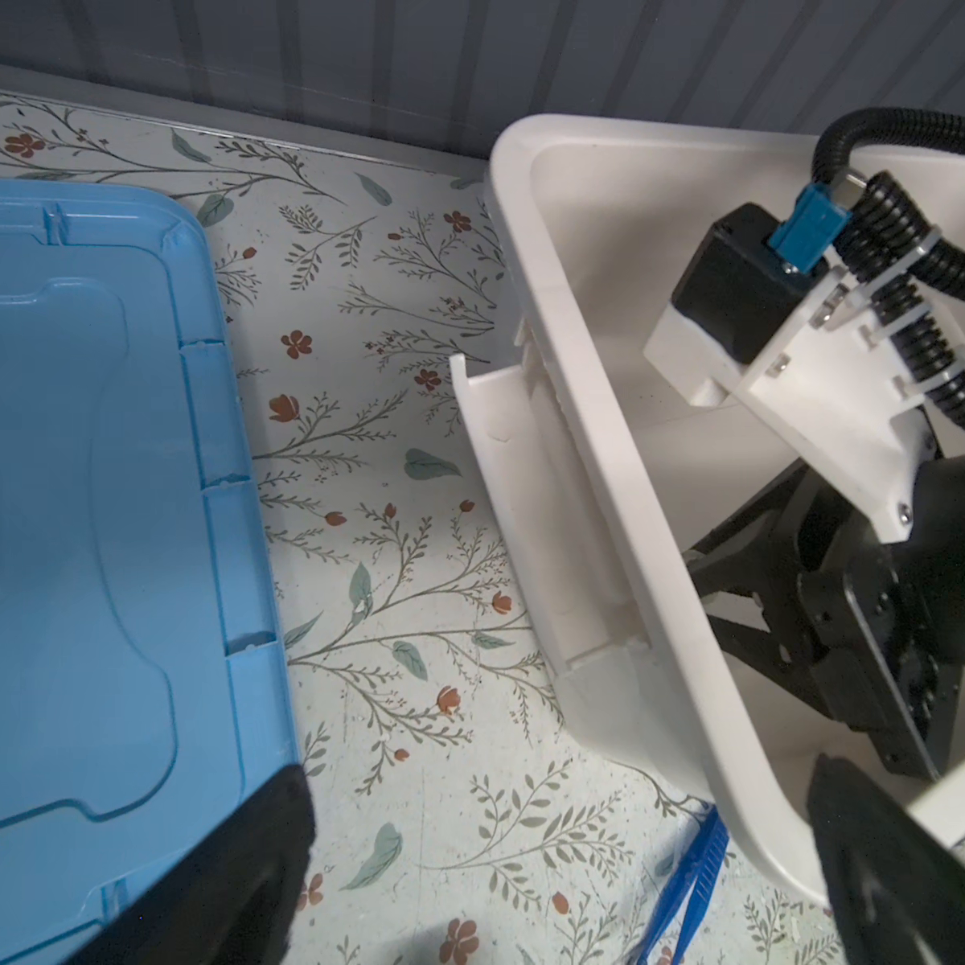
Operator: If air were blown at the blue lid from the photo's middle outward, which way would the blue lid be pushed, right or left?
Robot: left
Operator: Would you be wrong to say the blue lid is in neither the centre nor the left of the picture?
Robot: yes
